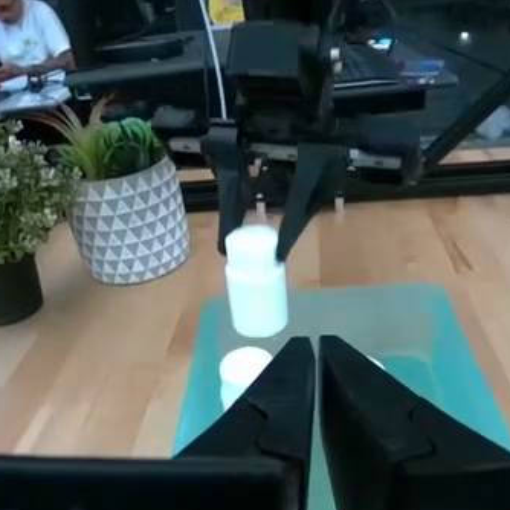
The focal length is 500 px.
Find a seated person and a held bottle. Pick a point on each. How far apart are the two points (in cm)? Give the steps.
Seated person: pixel (23, 38), depth ~ 267.0 cm
Held bottle: pixel (255, 281), depth ~ 33.1 cm
Offset across the image ~ 180.1 cm
Depth offset = 267.0 - 33.1 = 233.9 cm
Straight-line distance = sqrt(offset across the image**2 + depth offset**2) = sqrt(180.1**2 + 233.9**2) = 295.2 cm
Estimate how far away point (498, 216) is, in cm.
61.9
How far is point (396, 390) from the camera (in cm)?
7.8
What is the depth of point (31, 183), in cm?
46.0
